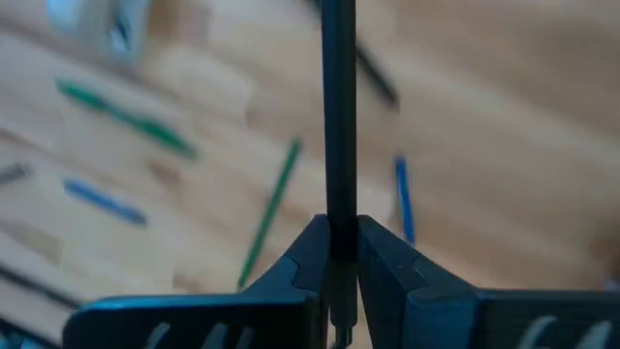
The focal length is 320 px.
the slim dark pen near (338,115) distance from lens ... 0.09 m
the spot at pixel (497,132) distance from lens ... 0.24 m
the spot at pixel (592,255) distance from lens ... 0.25 m
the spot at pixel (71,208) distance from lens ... 0.32 m
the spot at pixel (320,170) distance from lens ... 0.27 m
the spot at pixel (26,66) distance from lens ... 0.28 m
